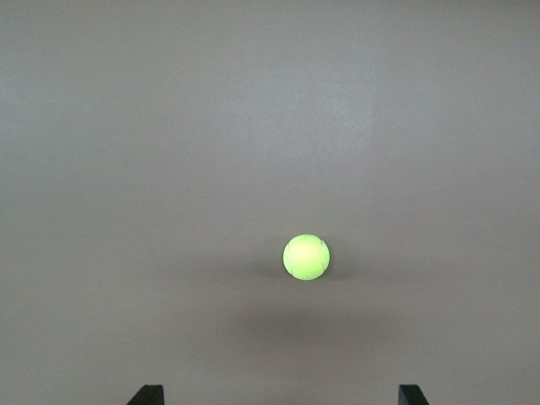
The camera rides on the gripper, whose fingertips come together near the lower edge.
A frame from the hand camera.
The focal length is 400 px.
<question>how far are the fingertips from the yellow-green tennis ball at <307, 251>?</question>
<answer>That's about 38.3 cm.</answer>
